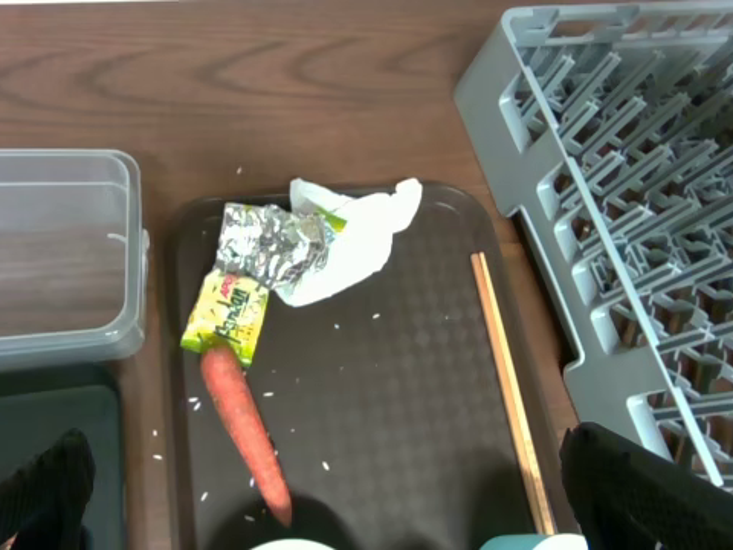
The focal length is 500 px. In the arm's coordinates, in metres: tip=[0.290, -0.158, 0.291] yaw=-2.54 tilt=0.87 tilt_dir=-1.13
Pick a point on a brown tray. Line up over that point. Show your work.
Brown tray: at (384, 410)
Where the gripper would land: (248, 475)
Gap right in the picture ≈ 0.104 m
Gap up in the picture ≈ 0.050 m
Picture right, in the arm's axes = (cos(yaw), sin(yaw)) = (cos(-2.54), sin(-2.54)) = (-0.824, -0.566)
Picture up, in the arm's axes = (-sin(yaw), cos(yaw)) = (0.566, -0.824)
Move = gap right × picture right + gap up × picture up = 0.104 × (-0.824, -0.566) + 0.050 × (0.566, -0.824) = (-0.057, -0.100) m
New position = tip + move = (0.290, -0.158) + (-0.057, -0.100) = (0.233, -0.258) m
Distance to move = √((-0.057)² + (-0.100)²) = 0.115 m
Lined up before the move (within 0.02 m)? 0.115 ≥ 0.02, so no
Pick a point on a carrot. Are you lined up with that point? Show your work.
Carrot: at (225, 381)
Where the gripper would land: (248, 475)
Gap right in the picture ≈ -0.022 m
Gap up in the picture ≈ 0.063 m
Picture right, in the arm's axes = (cos(yaw), sin(yaw)) = (cos(-2.54), sin(-2.54)) = (-0.824, -0.566)
Picture up, in the arm's axes = (-sin(yaw), cos(yaw)) = (0.566, -0.824)
Move = gap right × picture right + gap up × picture up = -0.022 × (-0.824, -0.566) + 0.063 × (0.566, -0.824) = (0.054, -0.039) m
New position = tip + move = (0.290, -0.158) + (0.054, -0.039) = (0.344, -0.197) m
Distance to move = √(0.054² + (-0.039)²) = 0.067 m
Lined up (within 0.02 m)? 0.067 ≥ 0.02, so no
